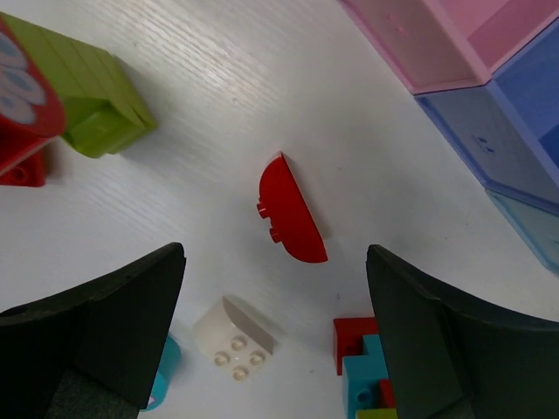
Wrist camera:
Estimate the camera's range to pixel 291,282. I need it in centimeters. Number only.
22.7
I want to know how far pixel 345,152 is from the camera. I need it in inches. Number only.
8.1
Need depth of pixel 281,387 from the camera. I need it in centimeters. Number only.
24.9
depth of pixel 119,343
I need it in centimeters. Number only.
9.3
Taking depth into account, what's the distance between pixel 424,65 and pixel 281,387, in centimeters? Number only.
22.8
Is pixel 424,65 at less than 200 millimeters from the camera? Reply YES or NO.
YES
